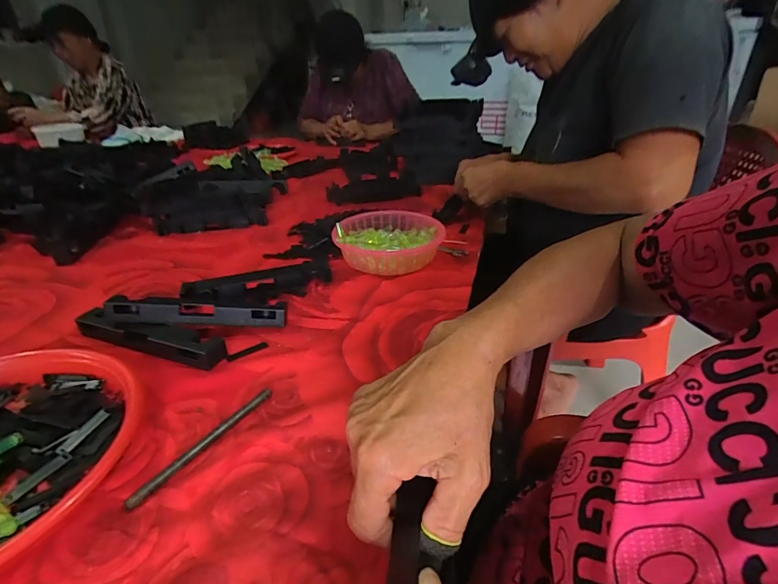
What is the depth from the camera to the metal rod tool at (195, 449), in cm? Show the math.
Opposite edges: (125, 509), (269, 389)
Real size across the view ≈ 15.8 cm
Size in pixels = √((269 - 125)² + (509 - 389)²) = 187 px
Focal length ≈ 420 px
Distance from the camera = focal length × real size / size in pixels = 420 × 15.8 / 187 = 35.5 cm
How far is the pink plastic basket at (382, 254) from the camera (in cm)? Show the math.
Opposite edges: (332, 240), (445, 240)
Real size across the view ≈ 17.7 cm
Size in pixels = 445 - 332 = 113 px
Distance from the camera = focal length × real size / size in pixels = 420 × 17.7 / 113 = 65.8 cm
